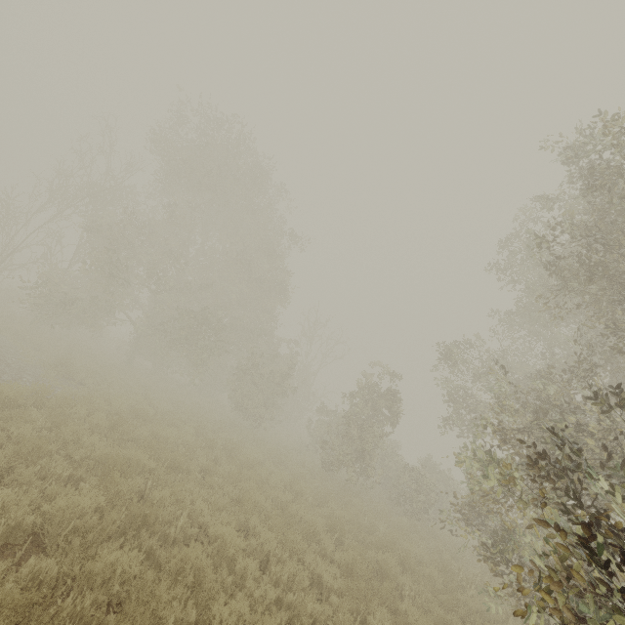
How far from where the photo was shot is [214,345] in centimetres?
1819

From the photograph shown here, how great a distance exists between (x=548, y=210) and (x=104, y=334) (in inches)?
1151

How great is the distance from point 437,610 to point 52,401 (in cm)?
1092

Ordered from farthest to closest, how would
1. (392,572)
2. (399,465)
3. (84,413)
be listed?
(399,465) > (84,413) > (392,572)

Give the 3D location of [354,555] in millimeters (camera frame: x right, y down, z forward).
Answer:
(927, 5418, 6977)

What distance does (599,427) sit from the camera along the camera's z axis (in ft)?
19.2

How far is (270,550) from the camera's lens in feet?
20.2

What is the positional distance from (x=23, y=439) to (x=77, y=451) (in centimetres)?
105

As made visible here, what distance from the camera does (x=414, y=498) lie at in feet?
49.6

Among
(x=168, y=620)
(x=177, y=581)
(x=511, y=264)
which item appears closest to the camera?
(x=168, y=620)

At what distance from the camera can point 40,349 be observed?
15227mm

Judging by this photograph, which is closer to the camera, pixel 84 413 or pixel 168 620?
pixel 168 620

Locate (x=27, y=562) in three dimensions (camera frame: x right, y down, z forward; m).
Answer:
(-3.22, 2.82, 3.53)

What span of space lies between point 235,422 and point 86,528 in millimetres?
13798

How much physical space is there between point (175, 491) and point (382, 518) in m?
9.50

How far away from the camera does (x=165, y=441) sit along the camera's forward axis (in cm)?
961

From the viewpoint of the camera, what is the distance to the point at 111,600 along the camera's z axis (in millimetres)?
3881

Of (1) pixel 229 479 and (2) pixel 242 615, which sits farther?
(1) pixel 229 479

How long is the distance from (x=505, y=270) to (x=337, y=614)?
44.3 ft

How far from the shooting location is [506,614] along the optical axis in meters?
7.66

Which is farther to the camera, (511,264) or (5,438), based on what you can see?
(511,264)

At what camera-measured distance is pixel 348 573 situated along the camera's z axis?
6840 mm

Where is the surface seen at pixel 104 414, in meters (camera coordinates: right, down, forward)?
(-6.39, 3.13, 9.58)
